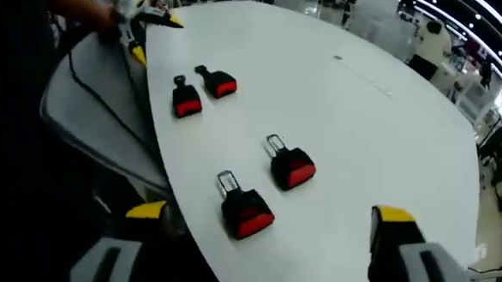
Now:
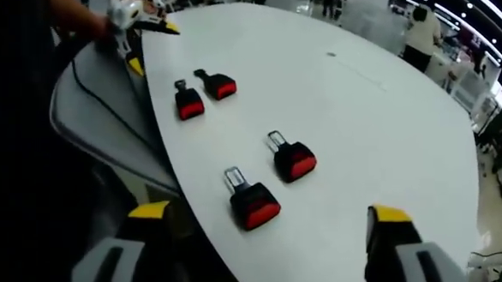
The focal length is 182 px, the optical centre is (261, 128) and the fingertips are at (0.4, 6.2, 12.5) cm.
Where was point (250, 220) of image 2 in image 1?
[242, 229]
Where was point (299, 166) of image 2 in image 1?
[297, 174]
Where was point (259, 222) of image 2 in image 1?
[251, 231]
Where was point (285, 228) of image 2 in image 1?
[280, 237]
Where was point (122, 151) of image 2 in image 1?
[115, 149]
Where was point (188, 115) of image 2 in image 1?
[184, 112]
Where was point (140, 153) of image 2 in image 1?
[133, 151]
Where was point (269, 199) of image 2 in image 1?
[262, 208]
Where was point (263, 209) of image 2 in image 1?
[255, 218]
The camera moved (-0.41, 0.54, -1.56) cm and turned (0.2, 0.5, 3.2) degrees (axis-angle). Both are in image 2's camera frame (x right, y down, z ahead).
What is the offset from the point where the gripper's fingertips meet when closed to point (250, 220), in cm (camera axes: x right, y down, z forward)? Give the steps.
Match in image 1: (242, 229)
Lens distortion: too large to triangulate
Depth by eye ≈ 18.7 cm
Right of the camera ≈ -1.1 cm
Down from the camera ≈ 10.4 cm
Offset = (right, down, depth) - fingertips = (-1.1, 10.4, 18.7) - (0.4, 6.2, 12.5) = (-1.5, 4.2, 6.2) cm
Would closing now pinch that exact spot? no
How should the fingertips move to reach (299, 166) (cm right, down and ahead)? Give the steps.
Match in image 1: (297, 174)
Lens distortion: small
With the camera's turn undone = (297, 174) rotated by (-0.2, -0.5, -3.2) degrees = (298, 173)
Disparity in y = 173 - 166 = 7 px, too small to triangulate
Depth by eye ≈ 24.2 cm
Right of the camera ≈ 5.3 cm
Down from the camera ≈ 5.2 cm
Offset = (right, down, depth) - fingertips = (5.3, 5.2, 24.2) - (0.4, 6.2, 12.5) = (4.9, -1.0, 11.7) cm
Would closing now pinch that exact spot? no
